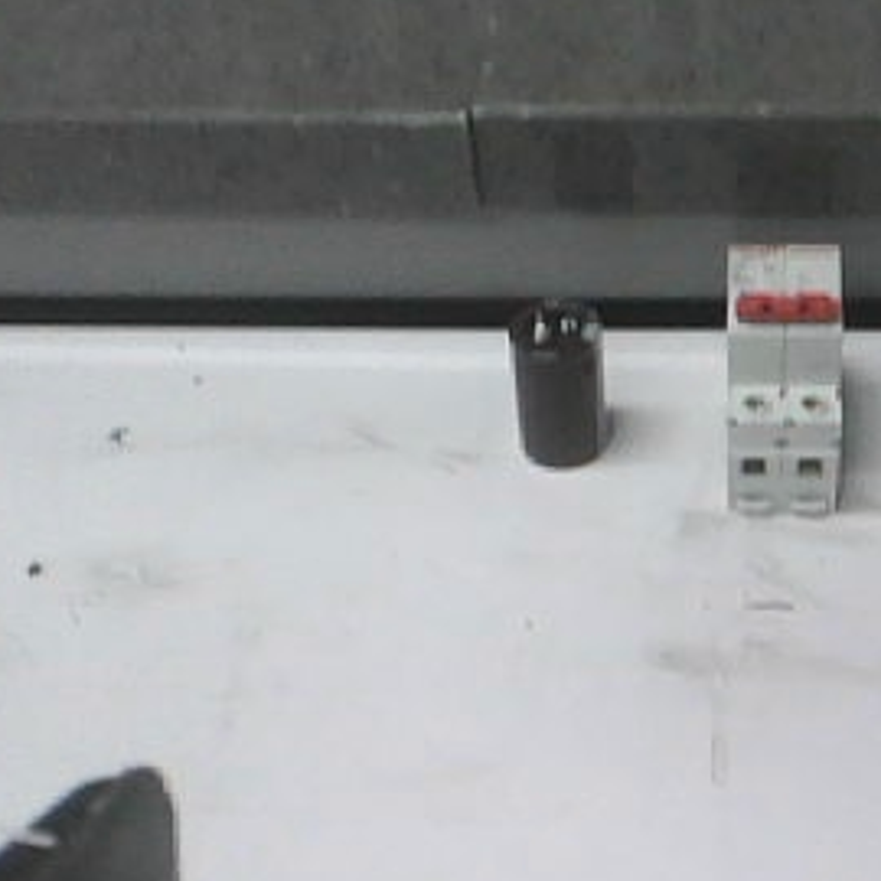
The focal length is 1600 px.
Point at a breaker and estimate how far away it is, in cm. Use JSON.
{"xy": [781, 285], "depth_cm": 48.8}
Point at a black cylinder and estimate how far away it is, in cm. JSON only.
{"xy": [556, 334], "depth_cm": 50.4}
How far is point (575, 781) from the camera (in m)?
0.441
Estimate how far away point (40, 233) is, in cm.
58.0
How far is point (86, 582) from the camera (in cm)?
50.6
